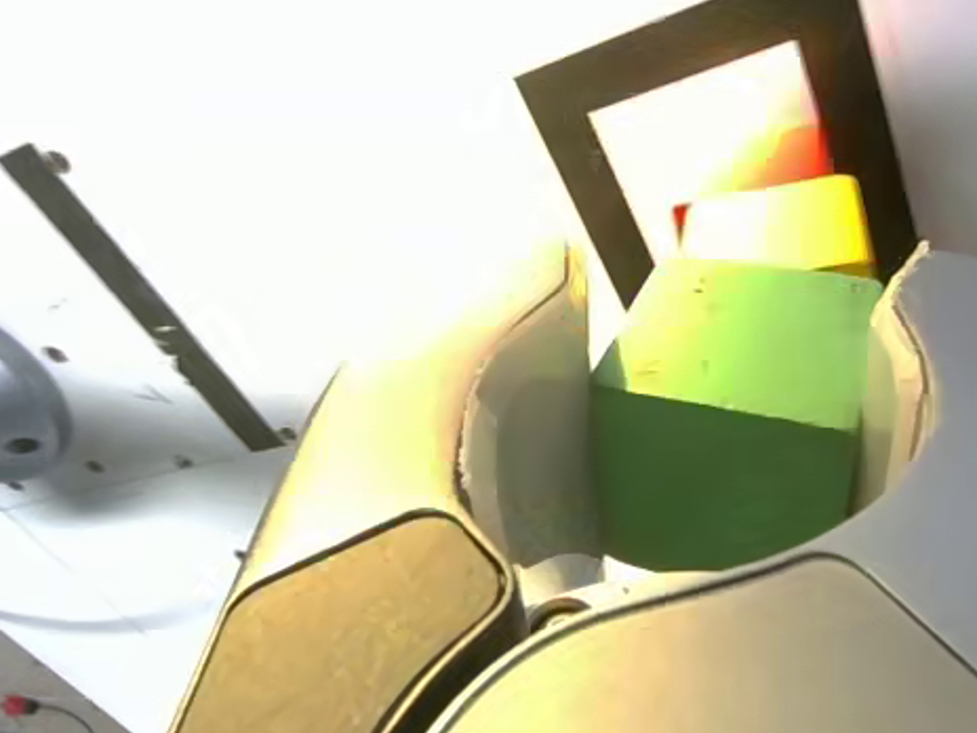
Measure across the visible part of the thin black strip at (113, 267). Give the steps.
Actual span ≈ 14.9 cm
Opposite edges: (13, 151), (269, 448)
Span in pixels = √((269 − 13)² + (448 − 151)²) = 392 px
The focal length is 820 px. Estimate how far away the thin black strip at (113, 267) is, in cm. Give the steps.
Depth = focal length × actual span ÷ span in pixels = 820 × 14.9 ÷ 392 = 31.2 cm
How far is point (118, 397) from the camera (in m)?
0.357
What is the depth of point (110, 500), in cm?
40.6
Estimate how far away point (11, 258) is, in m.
0.319
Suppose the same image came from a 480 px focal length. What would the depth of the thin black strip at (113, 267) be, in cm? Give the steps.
Depth = focal length × actual span ÷ span in pixels = 480 × 14.9 ÷ 392 = 18.2 cm
